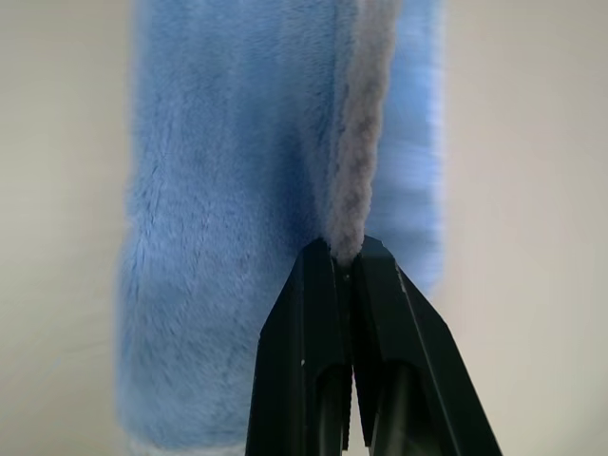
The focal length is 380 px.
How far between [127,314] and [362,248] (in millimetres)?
66

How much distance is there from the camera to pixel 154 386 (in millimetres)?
98

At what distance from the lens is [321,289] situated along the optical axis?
0.229ft

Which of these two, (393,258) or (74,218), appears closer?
(393,258)

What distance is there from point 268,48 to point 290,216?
5.0 centimetres

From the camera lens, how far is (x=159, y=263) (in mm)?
100

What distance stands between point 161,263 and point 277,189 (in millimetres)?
37

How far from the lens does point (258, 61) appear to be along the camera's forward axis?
11.0 centimetres

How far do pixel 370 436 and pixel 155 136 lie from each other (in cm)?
9.1

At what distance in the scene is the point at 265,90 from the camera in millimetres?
109

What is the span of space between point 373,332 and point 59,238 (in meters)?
0.095

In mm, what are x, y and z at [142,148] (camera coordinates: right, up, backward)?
(-44, 22, -105)

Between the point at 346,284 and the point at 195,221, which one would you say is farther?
the point at 195,221

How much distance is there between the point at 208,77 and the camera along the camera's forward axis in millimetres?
108

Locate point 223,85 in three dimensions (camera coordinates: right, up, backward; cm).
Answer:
(-2.2, 4.1, -10.8)

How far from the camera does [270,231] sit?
0.106 m

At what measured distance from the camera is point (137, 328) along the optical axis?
99 mm

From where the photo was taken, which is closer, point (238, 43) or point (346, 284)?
point (346, 284)

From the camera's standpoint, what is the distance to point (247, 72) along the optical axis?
0.109 m

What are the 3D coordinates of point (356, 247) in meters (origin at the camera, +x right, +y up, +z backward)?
(0.011, -0.004, -0.076)

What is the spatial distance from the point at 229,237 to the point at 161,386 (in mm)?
43
